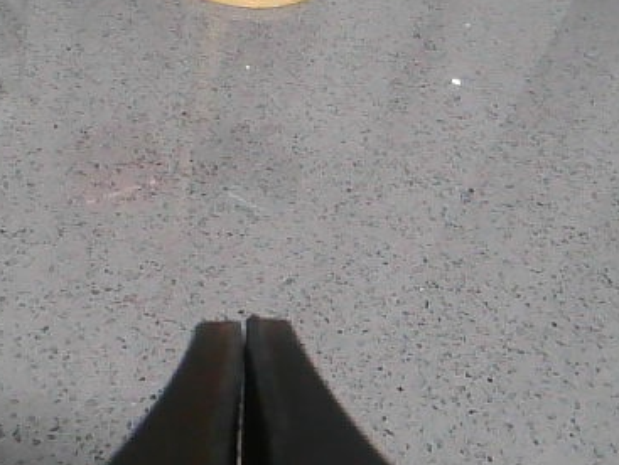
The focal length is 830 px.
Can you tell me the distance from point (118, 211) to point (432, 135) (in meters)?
0.194

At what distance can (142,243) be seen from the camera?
354 millimetres

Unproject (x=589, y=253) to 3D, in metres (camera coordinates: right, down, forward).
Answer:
(0.139, 0.010, 0.431)

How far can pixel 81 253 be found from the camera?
0.341 m

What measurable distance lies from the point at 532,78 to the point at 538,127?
0.058 metres

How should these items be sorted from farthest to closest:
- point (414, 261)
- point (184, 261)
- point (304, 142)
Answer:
point (304, 142)
point (414, 261)
point (184, 261)

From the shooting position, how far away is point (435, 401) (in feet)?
1.103

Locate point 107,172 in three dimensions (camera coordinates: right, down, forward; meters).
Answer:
(-0.094, -0.028, 0.380)

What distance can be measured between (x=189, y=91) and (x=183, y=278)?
0.137m

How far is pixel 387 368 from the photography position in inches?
13.44

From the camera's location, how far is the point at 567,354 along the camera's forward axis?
37.6cm

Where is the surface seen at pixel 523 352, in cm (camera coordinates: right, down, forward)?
(9.1, 5.1, 36.9)

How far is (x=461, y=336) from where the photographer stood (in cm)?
36.6

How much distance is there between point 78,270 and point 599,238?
26.6cm

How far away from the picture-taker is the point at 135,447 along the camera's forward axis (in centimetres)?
8.0

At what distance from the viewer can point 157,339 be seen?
1.051 ft

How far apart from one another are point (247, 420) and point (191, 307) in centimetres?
24.3

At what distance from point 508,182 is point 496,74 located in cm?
11.2

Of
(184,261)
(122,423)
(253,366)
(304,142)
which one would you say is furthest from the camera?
(304,142)

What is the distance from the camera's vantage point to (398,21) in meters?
0.562

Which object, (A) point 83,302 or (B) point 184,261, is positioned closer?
(A) point 83,302

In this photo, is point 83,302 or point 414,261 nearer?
point 83,302

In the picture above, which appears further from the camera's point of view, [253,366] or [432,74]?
[432,74]
